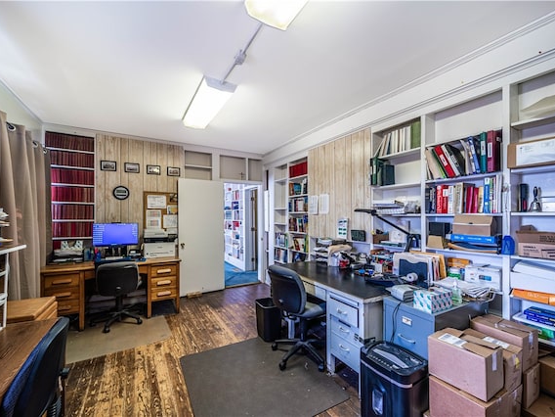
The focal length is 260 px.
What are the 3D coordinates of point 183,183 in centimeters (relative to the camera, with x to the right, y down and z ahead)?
(-161, -43, 453)

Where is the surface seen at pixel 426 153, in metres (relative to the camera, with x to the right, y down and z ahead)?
(1.42, -0.52, 2.40)

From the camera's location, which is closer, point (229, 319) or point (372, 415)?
point (372, 415)

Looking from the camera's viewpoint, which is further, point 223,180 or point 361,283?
point 223,180

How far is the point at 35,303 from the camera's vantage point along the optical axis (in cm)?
222

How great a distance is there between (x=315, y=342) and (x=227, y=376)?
867 millimetres

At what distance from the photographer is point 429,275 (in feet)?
7.08

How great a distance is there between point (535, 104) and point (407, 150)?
100 centimetres

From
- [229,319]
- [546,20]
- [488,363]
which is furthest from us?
[229,319]

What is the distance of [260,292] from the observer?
471 centimetres

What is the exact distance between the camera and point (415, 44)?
1912 millimetres

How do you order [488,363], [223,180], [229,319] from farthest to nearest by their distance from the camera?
1. [223,180]
2. [229,319]
3. [488,363]

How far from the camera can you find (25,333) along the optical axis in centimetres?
160

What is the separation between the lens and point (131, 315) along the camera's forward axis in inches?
135

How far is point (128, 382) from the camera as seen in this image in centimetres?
226

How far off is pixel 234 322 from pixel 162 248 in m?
1.65

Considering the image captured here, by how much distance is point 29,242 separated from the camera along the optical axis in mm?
2686

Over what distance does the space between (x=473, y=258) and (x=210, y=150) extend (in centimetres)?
428

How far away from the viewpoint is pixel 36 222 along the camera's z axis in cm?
287

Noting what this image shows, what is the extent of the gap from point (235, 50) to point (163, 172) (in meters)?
3.02

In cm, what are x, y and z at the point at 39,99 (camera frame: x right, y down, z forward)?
(-259, -119, 295)

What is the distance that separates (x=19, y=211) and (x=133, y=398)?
6.74 ft

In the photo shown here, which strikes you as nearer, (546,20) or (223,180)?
(546,20)
